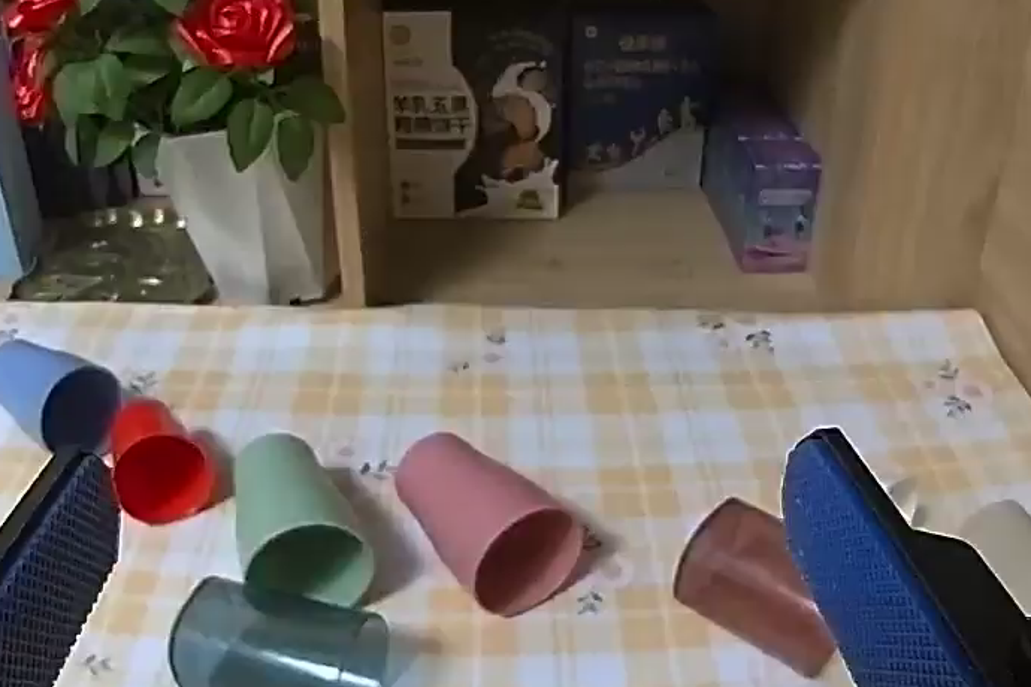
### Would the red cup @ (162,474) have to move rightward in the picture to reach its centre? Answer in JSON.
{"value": "yes"}

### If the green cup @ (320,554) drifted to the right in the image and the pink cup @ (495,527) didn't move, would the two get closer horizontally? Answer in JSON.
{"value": "yes"}

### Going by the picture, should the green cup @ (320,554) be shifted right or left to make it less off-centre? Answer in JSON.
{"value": "right"}

